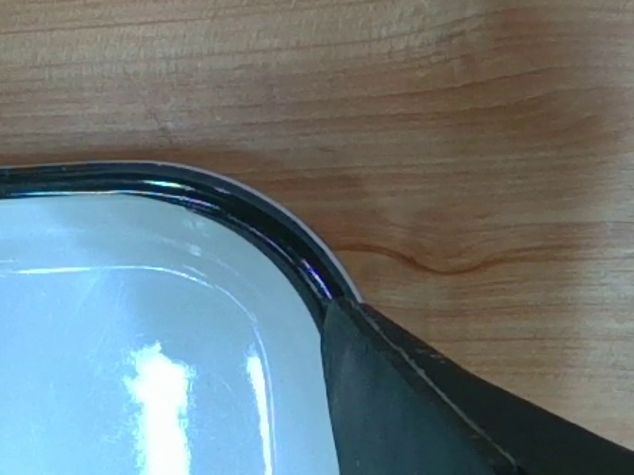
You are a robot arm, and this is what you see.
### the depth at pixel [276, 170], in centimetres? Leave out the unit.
18

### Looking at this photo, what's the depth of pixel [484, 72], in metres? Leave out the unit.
0.17

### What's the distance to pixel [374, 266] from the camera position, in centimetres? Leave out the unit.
18

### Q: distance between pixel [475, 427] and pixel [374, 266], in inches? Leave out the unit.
3

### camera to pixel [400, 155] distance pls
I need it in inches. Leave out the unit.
7

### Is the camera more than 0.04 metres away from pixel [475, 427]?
yes

